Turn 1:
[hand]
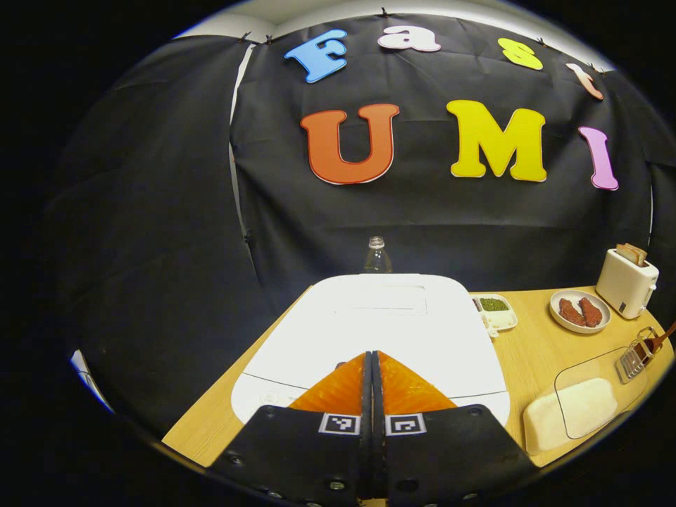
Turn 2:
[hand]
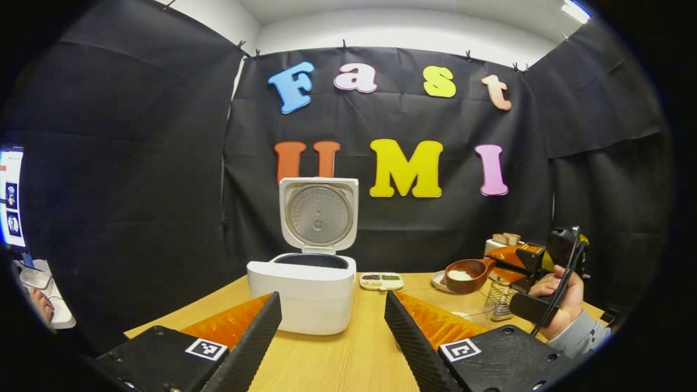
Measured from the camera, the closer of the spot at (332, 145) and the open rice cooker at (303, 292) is the open rice cooker at (303, 292).
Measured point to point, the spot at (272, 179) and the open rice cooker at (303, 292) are 767 millimeters apart.
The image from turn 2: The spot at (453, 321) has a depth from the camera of 93 millimeters.
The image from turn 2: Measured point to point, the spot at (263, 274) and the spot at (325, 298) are 124 millimeters apart.
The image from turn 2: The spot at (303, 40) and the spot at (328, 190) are 1308 millimeters apart.
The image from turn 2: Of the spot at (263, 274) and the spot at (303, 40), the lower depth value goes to the spot at (263, 274).
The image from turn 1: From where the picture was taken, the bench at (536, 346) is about 268 millimeters away.
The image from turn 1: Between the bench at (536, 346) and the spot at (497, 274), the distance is 381 millimeters.
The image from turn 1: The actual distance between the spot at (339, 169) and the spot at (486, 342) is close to 630 millimeters.
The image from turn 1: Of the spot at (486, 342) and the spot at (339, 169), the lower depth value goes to the spot at (486, 342).
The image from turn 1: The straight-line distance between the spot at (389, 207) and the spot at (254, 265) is 560 millimeters.
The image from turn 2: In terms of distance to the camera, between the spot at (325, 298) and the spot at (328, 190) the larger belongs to the spot at (328, 190).
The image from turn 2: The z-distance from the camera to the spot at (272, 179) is 1024 millimeters.
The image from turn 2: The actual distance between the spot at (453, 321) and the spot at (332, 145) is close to 992 millimeters.
